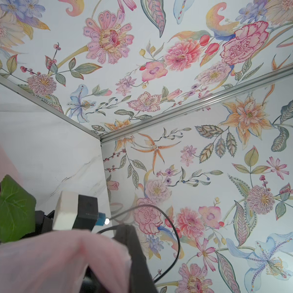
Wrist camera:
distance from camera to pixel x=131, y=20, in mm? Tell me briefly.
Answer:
From the viewpoint of this photo, pixel x=131, y=20 is 410 mm away.
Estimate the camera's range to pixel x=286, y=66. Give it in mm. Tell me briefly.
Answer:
Looking through the camera, pixel x=286, y=66 is about 777 mm away.
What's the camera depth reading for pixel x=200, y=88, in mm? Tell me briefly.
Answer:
From where the picture was taken, pixel x=200, y=88 is about 763 mm away.
